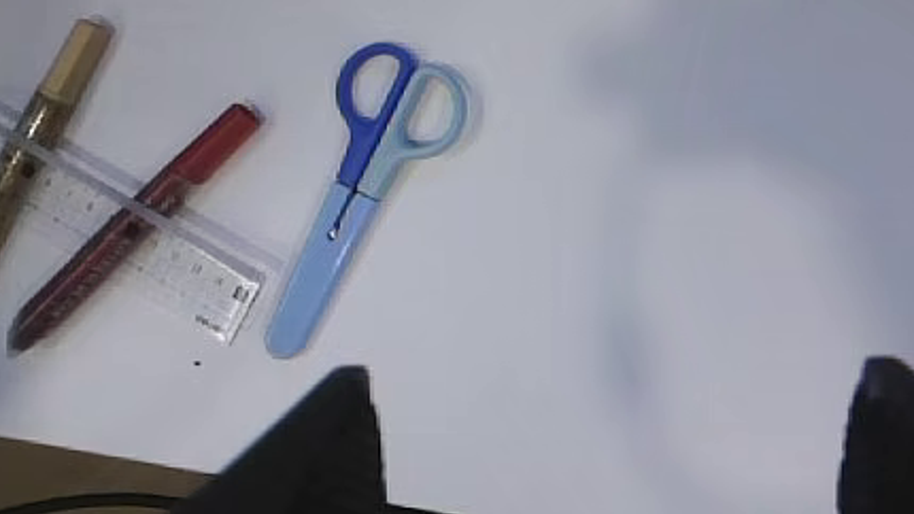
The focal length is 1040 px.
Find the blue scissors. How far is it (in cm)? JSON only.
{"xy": [383, 143], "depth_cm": 38.2}
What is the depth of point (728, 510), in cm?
35.8
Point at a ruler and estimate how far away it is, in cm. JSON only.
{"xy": [190, 270], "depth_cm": 39.4}
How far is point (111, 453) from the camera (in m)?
0.401
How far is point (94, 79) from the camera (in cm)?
41.4
